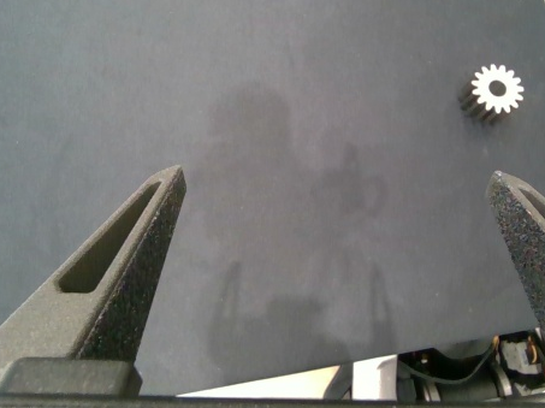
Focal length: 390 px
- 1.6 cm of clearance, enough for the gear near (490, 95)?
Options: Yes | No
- No
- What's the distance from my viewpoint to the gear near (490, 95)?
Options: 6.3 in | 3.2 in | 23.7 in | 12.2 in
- 12.2 in
